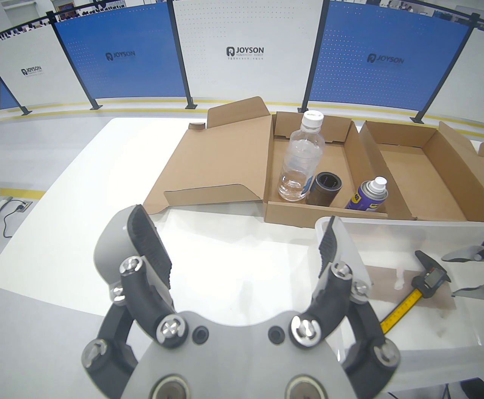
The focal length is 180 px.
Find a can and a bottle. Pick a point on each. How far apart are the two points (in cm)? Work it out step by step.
Can: at (368, 196), depth ≈ 28.8 cm
Bottle: at (301, 158), depth ≈ 30.5 cm
Difference across the image ≈ 12.4 cm
Depth difference = 30.5 - 28.8 = 1.7 cm
Total distance = sqrt(difference across the image^2 + depth difference^2) = sqrt(12.4^2 + 1.7^2) = 12.5 cm
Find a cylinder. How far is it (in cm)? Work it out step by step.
Position in the image: (324, 182)
Edges: (312, 185), (335, 196)
Apparent span = sqrt((335 - 312)^2 + (196 - 185)^2) = 25 px
True span ≈ 4.7 cm
Depth = focal length * true span / apparent span = 180 * 4.7 / 25 = 33.8 cm
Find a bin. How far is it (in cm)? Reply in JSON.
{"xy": [396, 224], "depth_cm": 25.7}
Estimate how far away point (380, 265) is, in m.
0.313
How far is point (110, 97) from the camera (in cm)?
249.4
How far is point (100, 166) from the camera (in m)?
0.492
